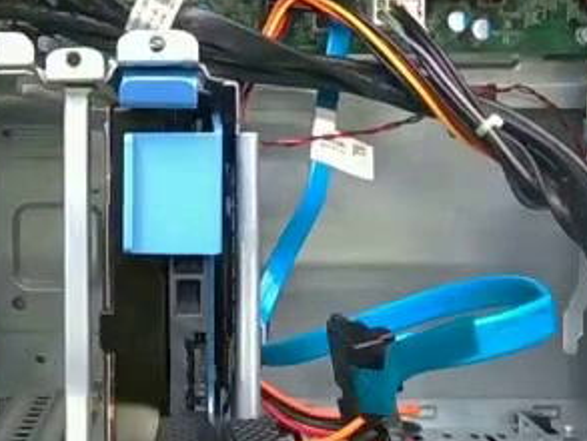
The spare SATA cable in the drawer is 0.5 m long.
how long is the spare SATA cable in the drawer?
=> 0.5 m
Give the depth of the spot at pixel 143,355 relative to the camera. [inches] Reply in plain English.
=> 7.0 inches from the camera.
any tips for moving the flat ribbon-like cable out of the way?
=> Hold it by the connector, don't crease it
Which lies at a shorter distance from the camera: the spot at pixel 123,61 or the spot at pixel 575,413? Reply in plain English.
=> The spot at pixel 123,61 is closer to the camera.
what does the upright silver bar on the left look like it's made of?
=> Bare metal, probably steel
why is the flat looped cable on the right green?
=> It isn't green, the flat looped cable is blue.
